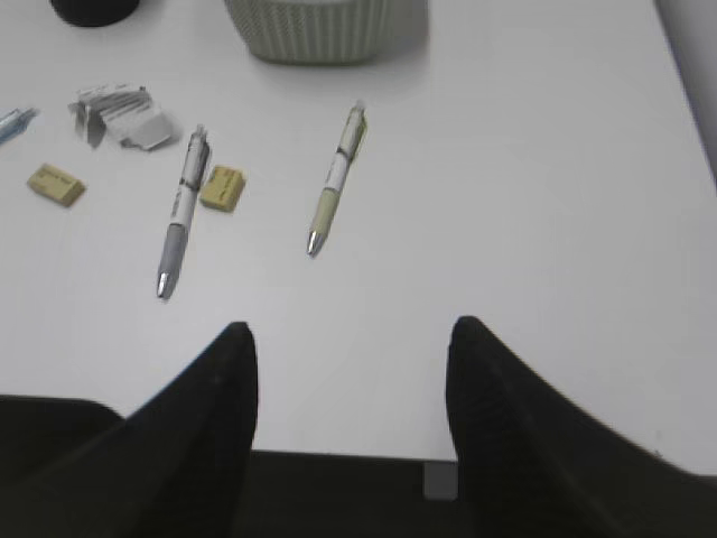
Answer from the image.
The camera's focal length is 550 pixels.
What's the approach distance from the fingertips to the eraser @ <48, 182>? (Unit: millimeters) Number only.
285

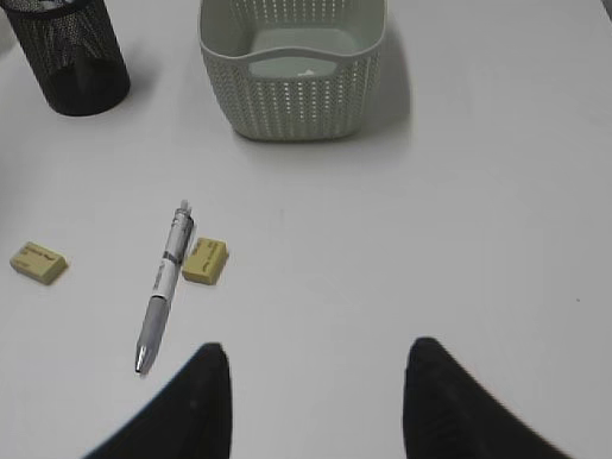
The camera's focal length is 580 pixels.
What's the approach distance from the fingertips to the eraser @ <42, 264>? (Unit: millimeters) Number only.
276

